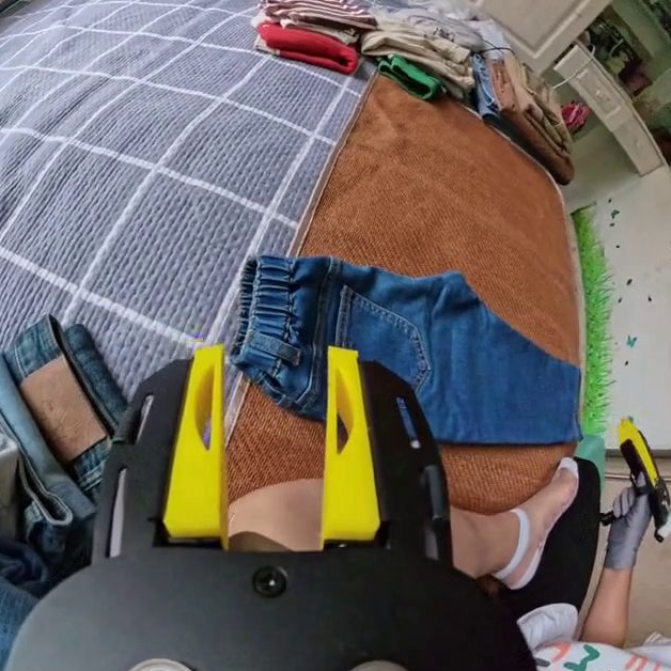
**Tell which is farther away: the point at (307, 221) or the point at (238, 285).**
The point at (307, 221)

**what is distance of the point at (472, 469) to the camera
(in metres)**
~0.450 m

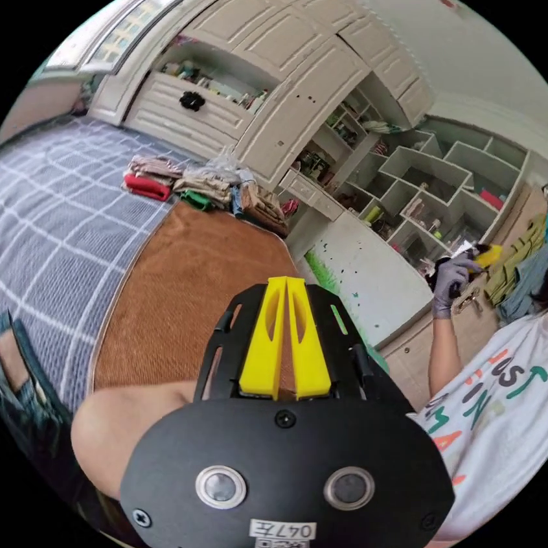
**Tell which is farther away: the point at (398, 174) or the point at (311, 122).**
The point at (398, 174)

**what is distance of the point at (332, 265) to the camera
(in metres)**
~2.190 m

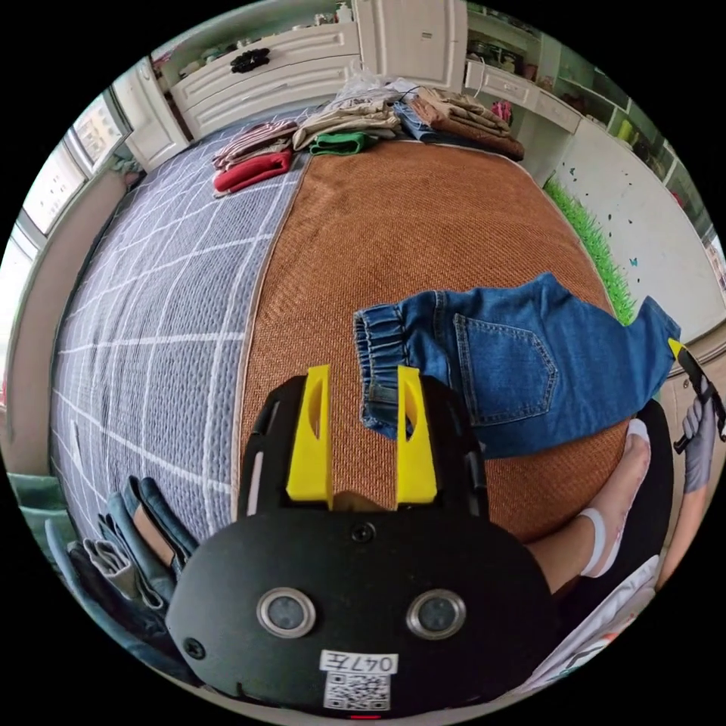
**Tell which is farther away: the point at (305, 321) or the point at (362, 472).**
The point at (305, 321)

**what is distance of the point at (355, 249) to the camera
(in metres)**
~0.327 m

